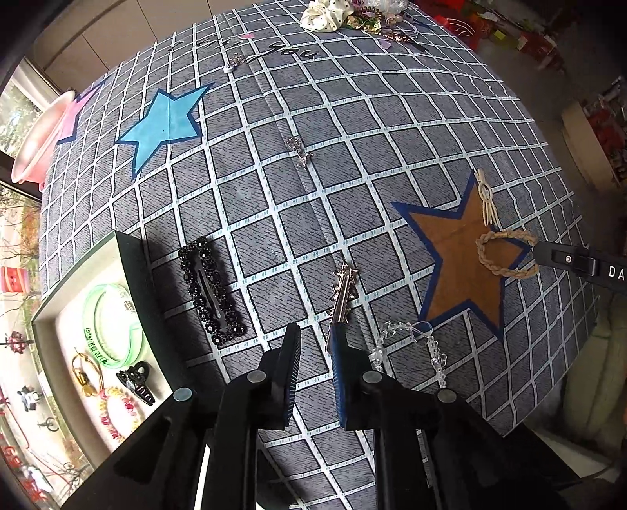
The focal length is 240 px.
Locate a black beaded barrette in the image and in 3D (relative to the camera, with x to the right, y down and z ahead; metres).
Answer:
(209, 292), at (-0.080, 0.019, 0.168)

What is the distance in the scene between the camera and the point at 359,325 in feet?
0.564

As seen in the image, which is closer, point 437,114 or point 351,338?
point 351,338

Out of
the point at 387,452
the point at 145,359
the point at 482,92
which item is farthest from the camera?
the point at 482,92

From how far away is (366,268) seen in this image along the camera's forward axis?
6.97 inches

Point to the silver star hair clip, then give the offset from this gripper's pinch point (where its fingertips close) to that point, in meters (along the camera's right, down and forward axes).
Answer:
(343, 297), offset (0.020, -0.013, 0.042)

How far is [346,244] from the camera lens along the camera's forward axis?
179mm

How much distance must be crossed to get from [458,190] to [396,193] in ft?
0.219

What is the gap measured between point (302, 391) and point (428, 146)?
24.1cm

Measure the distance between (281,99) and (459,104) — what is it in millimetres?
208

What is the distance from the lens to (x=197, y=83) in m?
0.198

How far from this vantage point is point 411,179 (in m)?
0.187

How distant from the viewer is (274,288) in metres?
0.174

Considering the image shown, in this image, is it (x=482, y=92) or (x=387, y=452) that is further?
(x=482, y=92)

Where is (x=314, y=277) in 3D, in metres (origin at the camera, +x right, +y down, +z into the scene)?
(-0.001, 0.007, 0.175)

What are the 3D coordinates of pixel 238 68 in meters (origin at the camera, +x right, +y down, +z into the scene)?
(-0.091, -0.234, 0.202)

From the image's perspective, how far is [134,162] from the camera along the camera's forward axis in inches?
7.26

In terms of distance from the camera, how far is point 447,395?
0.061 metres

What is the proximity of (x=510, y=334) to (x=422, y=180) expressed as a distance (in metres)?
0.171
